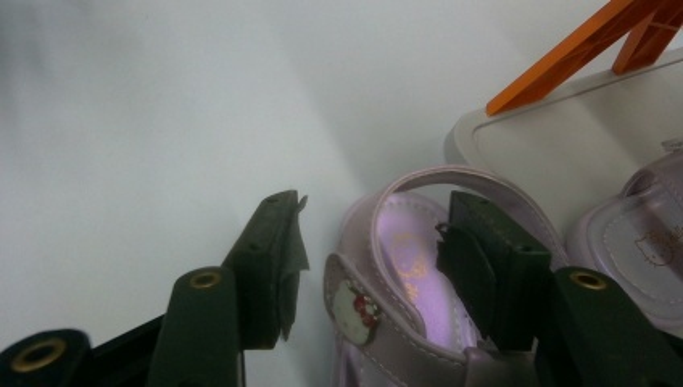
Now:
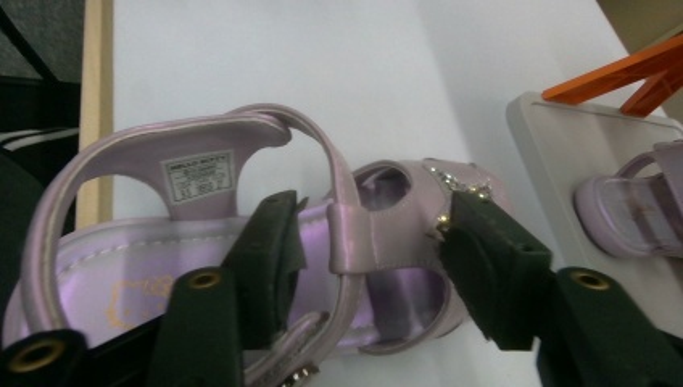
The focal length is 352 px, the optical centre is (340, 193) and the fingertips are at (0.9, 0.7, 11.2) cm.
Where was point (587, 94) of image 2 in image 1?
[550, 83]
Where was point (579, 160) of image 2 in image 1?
[569, 179]
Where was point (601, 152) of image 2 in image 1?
[599, 147]
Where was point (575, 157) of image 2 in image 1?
[563, 176]
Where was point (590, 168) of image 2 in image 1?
[589, 185]
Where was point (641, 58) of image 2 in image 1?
[604, 21]
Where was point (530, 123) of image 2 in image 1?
[477, 162]
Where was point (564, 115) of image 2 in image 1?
[528, 120]
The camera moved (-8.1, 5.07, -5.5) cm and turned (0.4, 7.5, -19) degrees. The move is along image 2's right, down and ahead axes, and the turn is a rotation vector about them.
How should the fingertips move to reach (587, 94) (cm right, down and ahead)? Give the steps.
Match in image 1: (550, 83)
Lens distortion: small
Without the rotation = (550, 83) rotated by (-0.4, -7.5, 19) degrees = (514, 155)
Disparity in x = 514 − 587 = -73 px
Pixels from centre = 514 − 340 = 174 px
Depth = (focal length × move right − pixels from centre × move ahead) / disparity = (352 × (-8.1) − 174 × (-5.5)) / (-73) = (-2851.2 − (-957)) / (-73) = -1894.2 / (-73) = 25.9 cm
Right of the camera ≈ 18.4 cm
Down from the camera ≈ -7.4 cm
Offset = (right, down, depth) − fingertips = (18.4, -7.4, 25.9) − (0.9, 0.7, 11.2) = (17.5, -8.1, 14.7) cm
Between the fingers? no
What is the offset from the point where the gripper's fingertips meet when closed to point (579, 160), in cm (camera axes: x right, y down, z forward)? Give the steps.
Match in image 1: (569, 179)
Lens distortion: small
Without the rotation = (569, 179) rotated by (-0.4, -7.5, 19) degrees = (501, 245)
Disparity in y = 245 − 160 = 85 px
Pixels from centre = 245 − 193 = 52 px
Depth = (focal length × move down − pixels from centre × move ahead) / disparity = (352 × 5.07 − 52 × (-5.5)) / 85 = (1784.64 − (-286)) / 85 = 2070.64 / 85 = 24.4 cm
Right of the camera = (x − centre x) × depth / focal length = (579 − 340) × 24.4 / 352 = 16.6 cm
Down from the camera = (y − centre y) × depth / focal length = (160 − 193) × 24.4 / 352 = -2.3 cm
Offset = (right, down, depth) − fingertips = (16.6, -2.3, 24.4) − (0.9, 0.7, 11.2) = (15.7, -3.0, 13.2) cm
Between the fingers? no
